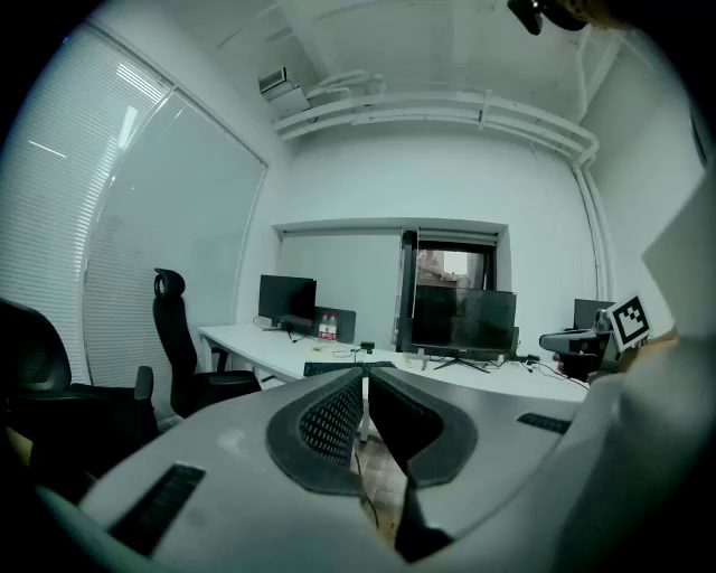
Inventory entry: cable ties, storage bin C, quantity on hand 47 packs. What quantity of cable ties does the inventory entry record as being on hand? The inventory entry records 47 packs of cable ties on hand.
What's the distance from my viewpoint to the spot located at x=328, y=366? Use a full sentence. The distance between the camera and the spot located at x=328, y=366 comes out to 2.3 ft.
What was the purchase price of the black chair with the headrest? The photo does not show what the chair cost, so its price cannot be determined.
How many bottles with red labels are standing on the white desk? Two bottles
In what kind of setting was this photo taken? An indoor office room
Report the depth value at the spot at x=321, y=303. Use a full sentence. Measured from the camera, the spot at x=321, y=303 is 4.9 ft away.
